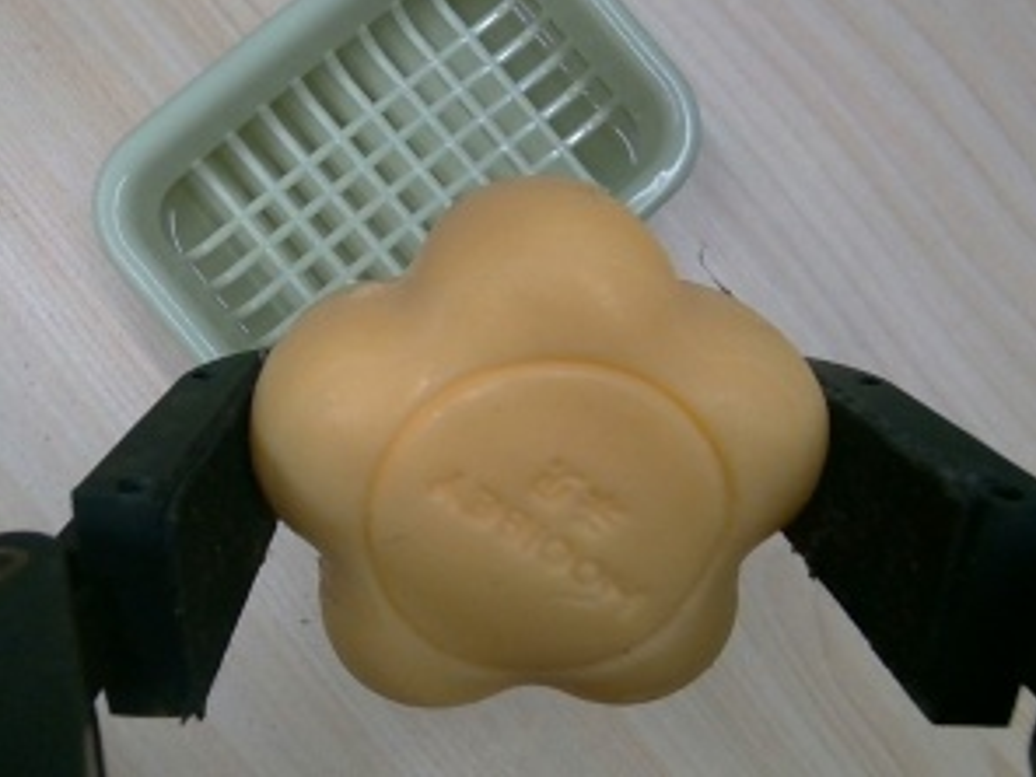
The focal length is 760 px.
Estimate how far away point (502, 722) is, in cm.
19.5
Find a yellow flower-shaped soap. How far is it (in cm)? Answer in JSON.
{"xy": [537, 418], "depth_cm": 7.0}
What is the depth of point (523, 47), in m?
0.184
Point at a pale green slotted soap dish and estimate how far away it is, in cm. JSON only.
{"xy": [460, 68], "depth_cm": 18.4}
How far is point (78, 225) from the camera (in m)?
0.193
